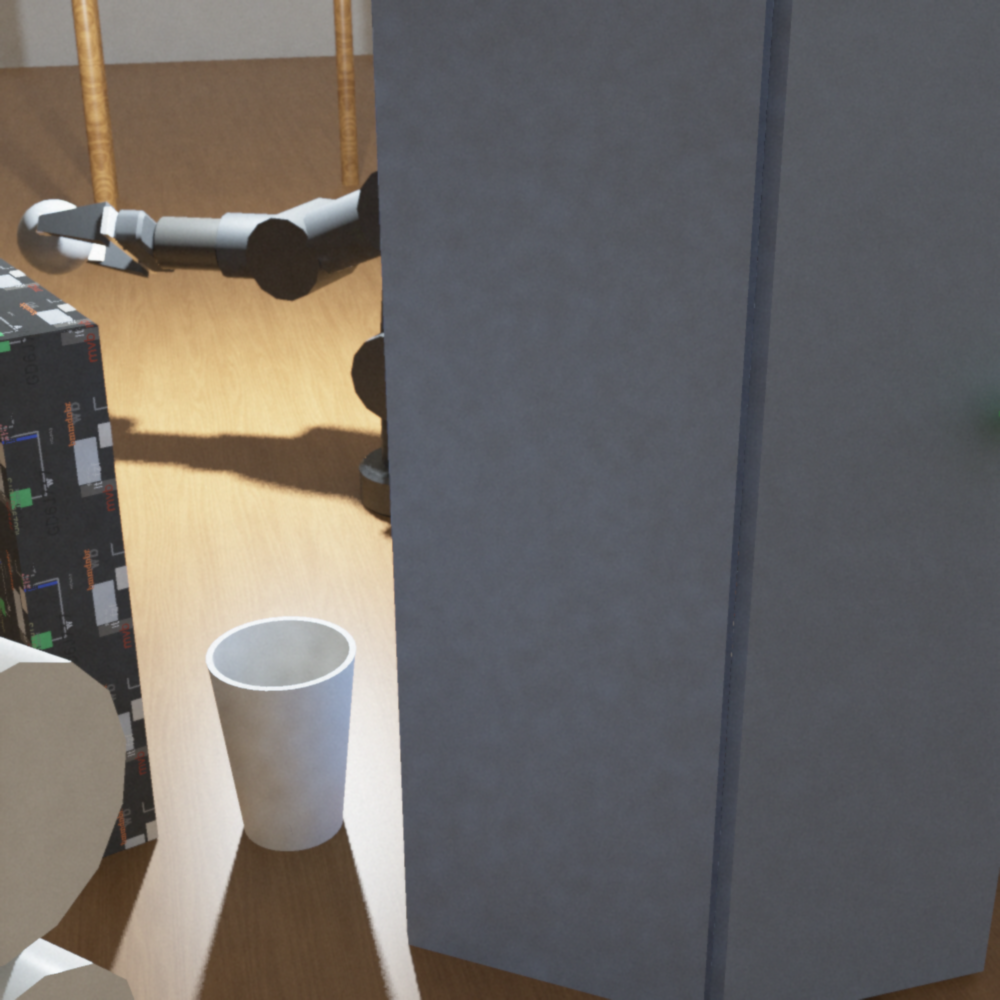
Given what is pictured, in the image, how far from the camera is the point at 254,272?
126.3 cm

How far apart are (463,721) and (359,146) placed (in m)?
2.193

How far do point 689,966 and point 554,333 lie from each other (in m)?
0.303

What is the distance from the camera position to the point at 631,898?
0.687 metres

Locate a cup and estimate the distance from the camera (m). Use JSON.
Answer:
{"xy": [286, 726], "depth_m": 0.779}

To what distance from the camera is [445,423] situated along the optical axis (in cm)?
62.9

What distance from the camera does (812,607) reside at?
61.2 cm

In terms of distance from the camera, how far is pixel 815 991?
0.699m

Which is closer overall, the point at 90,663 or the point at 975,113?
the point at 975,113

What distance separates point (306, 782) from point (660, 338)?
35.0cm

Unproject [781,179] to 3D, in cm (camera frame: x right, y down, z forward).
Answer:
(10.0, -11.4, 53.4)

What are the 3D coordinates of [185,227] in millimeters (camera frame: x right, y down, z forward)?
(-268, -232, 1277)

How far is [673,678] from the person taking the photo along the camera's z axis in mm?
634

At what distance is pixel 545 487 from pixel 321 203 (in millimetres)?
726

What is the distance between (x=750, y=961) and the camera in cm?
67.9

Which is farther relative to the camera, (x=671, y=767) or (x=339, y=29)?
(x=339, y=29)

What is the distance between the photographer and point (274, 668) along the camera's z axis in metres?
0.844

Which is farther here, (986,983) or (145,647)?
(145,647)
